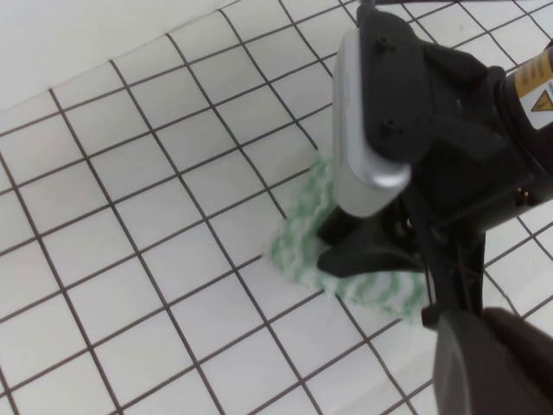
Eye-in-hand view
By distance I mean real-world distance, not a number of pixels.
distance from the point at 444,53 to the point at 388,386 is roughly 7.6 inches
distance from the point at 266,367 to the point at 178,153 is roughly 6.3 inches
distance from the point at 464,105 to the point at 15,262 is roughly 10.7 inches
Between the point at 444,53 and the point at 178,153, the one more in the foreground is the point at 444,53.
Of the point at 266,367 and the point at 464,105, the one farther from the camera is the point at 266,367.
The point at 436,73 sits 8.9 inches from the camera.
